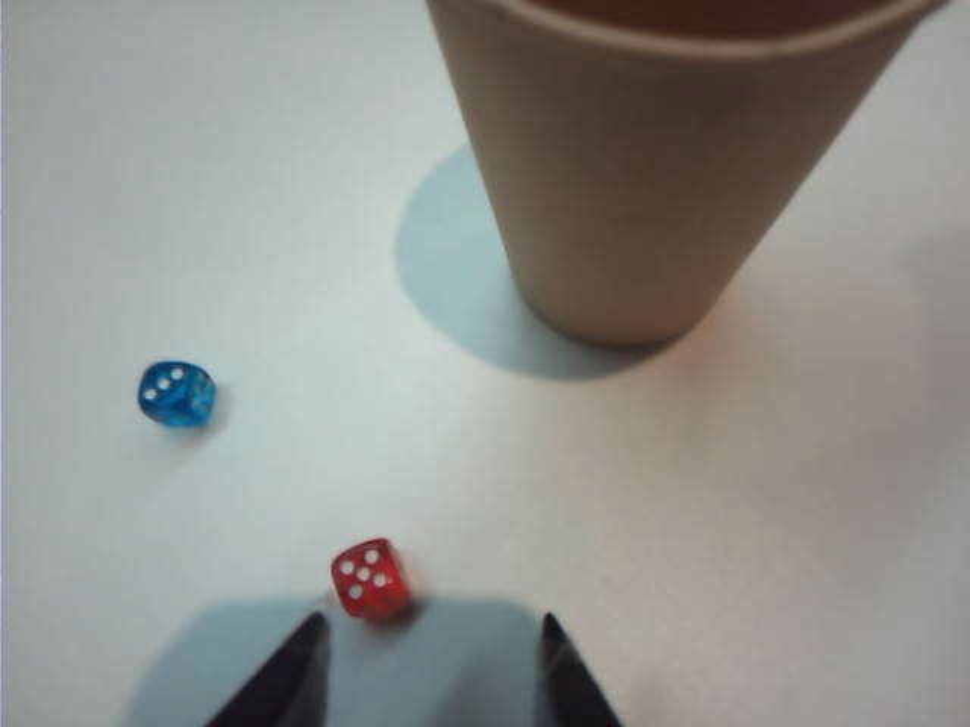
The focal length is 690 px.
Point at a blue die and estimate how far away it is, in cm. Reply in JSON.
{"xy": [176, 393], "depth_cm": 14.7}
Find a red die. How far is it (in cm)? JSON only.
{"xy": [369, 576], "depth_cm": 12.9}
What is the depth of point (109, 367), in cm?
16.5
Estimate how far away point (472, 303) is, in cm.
16.6
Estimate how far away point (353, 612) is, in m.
0.129
